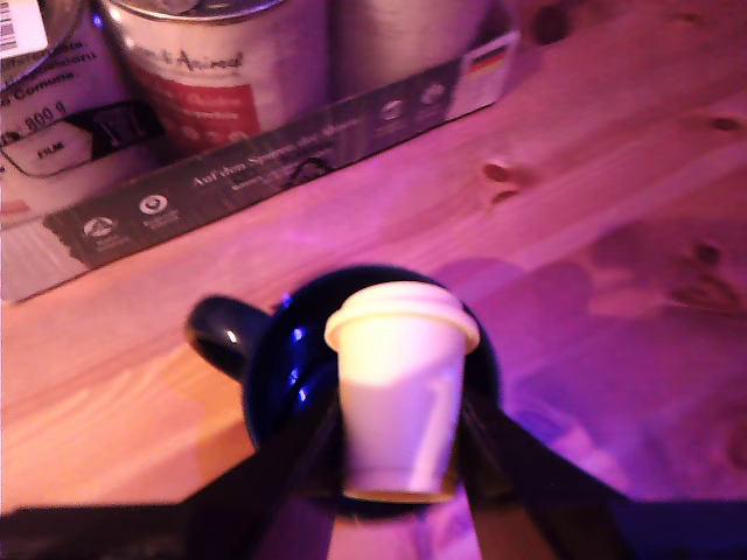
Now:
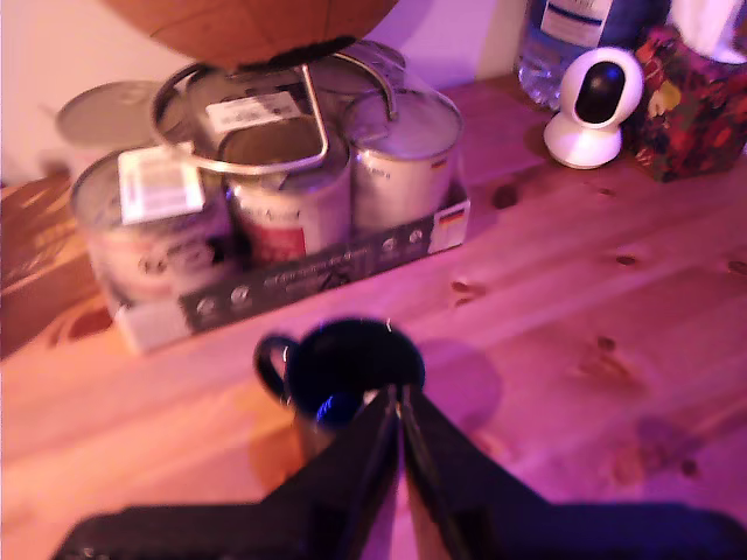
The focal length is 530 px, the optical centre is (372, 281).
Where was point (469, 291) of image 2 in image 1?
[510, 179]
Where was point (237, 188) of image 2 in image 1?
[117, 8]
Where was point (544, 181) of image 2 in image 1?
[603, 2]
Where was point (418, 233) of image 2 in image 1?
[437, 89]
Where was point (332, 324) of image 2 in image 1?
[322, 284]
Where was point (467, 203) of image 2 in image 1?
[512, 36]
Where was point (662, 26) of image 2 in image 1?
out of view
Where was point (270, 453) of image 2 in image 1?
[230, 459]
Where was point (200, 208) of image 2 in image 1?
[42, 53]
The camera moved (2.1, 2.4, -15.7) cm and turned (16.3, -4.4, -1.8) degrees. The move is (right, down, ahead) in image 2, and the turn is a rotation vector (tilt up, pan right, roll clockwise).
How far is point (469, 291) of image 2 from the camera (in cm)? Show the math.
Same point in image 1: (510, 179)
Lens distortion: small
Without the rotation = (510, 179) rotated by (-16.3, 4.4, 1.8) degrees = (553, 336)
Disparity in x = 553 − 469 = 84 px
Pixels from centre = 553 − 372 = 181 px
Depth = (focal length × move right − pixels from centre × move ahead) ÷ disparity = (530 × 2.1 − 181 × (-15.7)) ÷ 84 = (1113 − (-2841.7)) ÷ 84 = 3954.7 ÷ 84 = 47.1 cm
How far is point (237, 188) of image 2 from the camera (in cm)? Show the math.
Same point in image 1: (117, 8)
Lens distortion: small
Without the rotation = (117, 8) rotated by (-16.3, 4.4, 1.8) degrees = (192, 178)
Disparity in x = 192 − 237 = -45 px
Pixels from centre = 192 − 372 = -180 px
Depth = (focal length × move right − pixels from centre × move ahead) ÷ disparity = (530 × 2.1 − (-180) × (-15.7)) ÷ (-45) = (1113 − 2826) ÷ (-45) = -1713 ÷ (-45) = 38.1 cm
